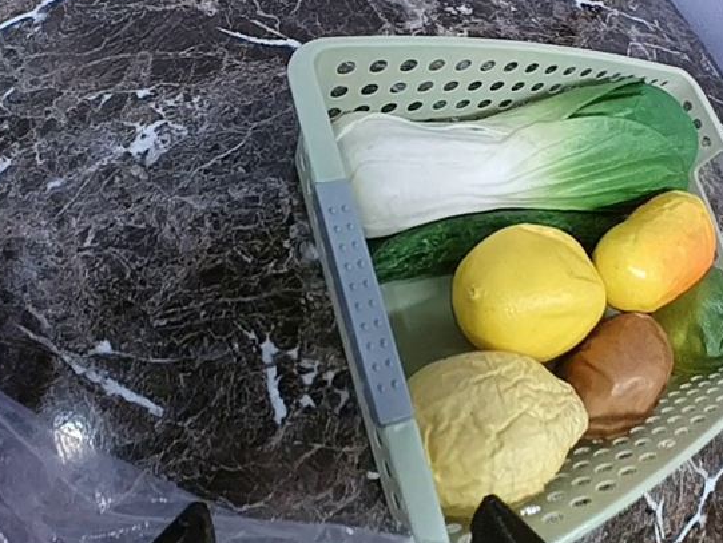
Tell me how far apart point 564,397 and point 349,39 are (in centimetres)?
17.1

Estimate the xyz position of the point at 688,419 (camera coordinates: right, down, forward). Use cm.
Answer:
(16.8, 7.3, 18.5)

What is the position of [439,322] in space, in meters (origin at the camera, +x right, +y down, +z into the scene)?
(0.040, 0.026, 0.234)

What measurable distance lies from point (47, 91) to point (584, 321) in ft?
1.040

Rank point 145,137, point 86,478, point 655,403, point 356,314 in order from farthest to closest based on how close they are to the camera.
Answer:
point 145,137 → point 655,403 → point 86,478 → point 356,314

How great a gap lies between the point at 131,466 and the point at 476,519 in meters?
0.160

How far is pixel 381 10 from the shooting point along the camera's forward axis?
29.7 centimetres

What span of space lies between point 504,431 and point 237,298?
13.3 centimetres

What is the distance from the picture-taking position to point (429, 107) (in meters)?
0.226

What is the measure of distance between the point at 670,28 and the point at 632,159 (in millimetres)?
422

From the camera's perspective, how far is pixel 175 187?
0.718ft

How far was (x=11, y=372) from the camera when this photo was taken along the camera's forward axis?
0.170 meters

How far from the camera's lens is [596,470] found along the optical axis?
172 millimetres

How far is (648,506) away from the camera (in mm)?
237

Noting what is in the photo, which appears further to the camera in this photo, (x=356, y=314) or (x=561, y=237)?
(x=561, y=237)

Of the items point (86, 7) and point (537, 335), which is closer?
point (537, 335)

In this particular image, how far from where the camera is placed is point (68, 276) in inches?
7.55

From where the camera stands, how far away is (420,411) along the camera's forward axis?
16.6 cm

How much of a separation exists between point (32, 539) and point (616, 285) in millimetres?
309

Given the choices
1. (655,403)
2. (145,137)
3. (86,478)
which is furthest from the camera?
(145,137)

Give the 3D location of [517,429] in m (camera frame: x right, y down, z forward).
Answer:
(0.057, 0.057, 0.153)

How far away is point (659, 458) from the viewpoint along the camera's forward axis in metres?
0.160

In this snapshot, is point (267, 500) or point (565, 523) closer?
point (565, 523)
